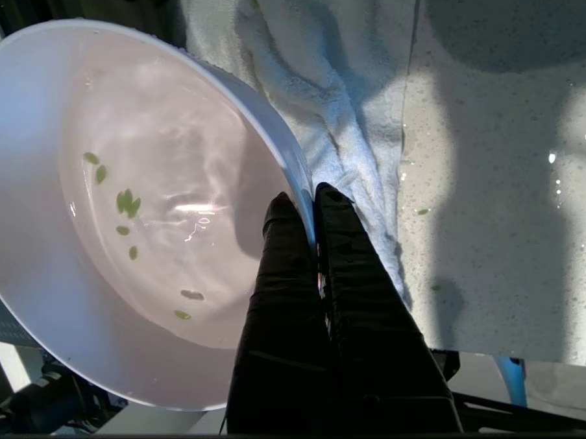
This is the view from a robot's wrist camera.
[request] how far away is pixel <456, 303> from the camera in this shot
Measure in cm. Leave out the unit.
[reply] 35.7
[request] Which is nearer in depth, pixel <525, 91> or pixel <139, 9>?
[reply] pixel <525, 91>
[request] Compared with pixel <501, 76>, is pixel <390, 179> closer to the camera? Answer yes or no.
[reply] No
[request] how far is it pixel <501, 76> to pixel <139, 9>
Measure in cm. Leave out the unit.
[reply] 27.6
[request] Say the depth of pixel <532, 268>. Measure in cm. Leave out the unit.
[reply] 31.9
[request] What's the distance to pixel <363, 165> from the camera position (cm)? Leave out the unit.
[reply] 32.6
